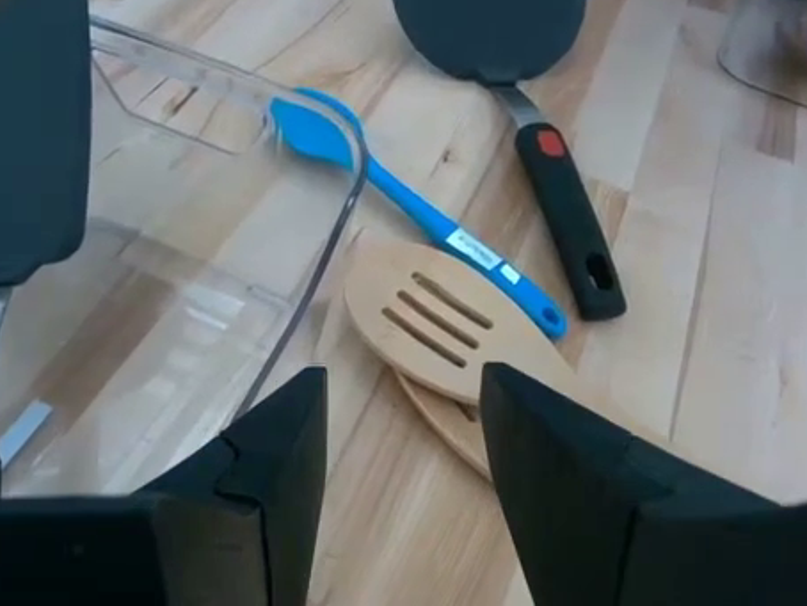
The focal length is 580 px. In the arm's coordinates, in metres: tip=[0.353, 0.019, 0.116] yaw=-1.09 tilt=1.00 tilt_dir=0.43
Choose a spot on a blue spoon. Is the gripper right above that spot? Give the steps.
Blue spoon: at (311, 135)
Where the gripper would land: (359, 553)
Gap right in the picture ≈ -0.027 m
Gap up in the picture ≈ 0.204 m
Picture right, in the arm's axes = (cos(yaw), sin(yaw)) = (cos(-1.09), sin(-1.09)) = (0.462, -0.887)
Picture up, in the arm's axes = (-sin(yaw), cos(yaw)) = (0.887, 0.462)
Move = gap right · picture right + gap up · picture up = -0.027 · (0.462, -0.887) + 0.204 · (0.887, 0.462) = (0.168, 0.118) m
Target = tip + move = (0.353, 0.019) + (0.168, 0.118) = (0.521, 0.137) m
Length of the move = √(0.168² + 0.118²) = 0.205 m
Lined up (within 0.02 m)? 0.205 ≥ 0.02, so no
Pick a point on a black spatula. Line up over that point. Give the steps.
Black spatula: at (489, 18)
Where the gripper would land: (359, 553)
Gap right in the picture ≈ 0.080 m
Gap up in the picture ≈ 0.308 m
Picture right, in the arm's axes = (cos(yaw), sin(yaw)) = (cos(-1.09), sin(-1.09)) = (0.462, -0.887)
Picture up, in the arm's axes = (-sin(yaw), cos(yaw)) = (0.887, 0.462)
Move = gap right · picture right + gap up · picture up = 0.080 · (0.462, -0.887) + 0.308 · (0.887, 0.462) = (0.310, 0.071) m
Target = tip + move = (0.353, 0.019) + (0.310, 0.071) = (0.663, 0.090) m
Length of the move = √(0.310² + 0.071²) = 0.318 m
Lined up before moving (within 0.02 m)? 0.318 ≥ 0.02, so no
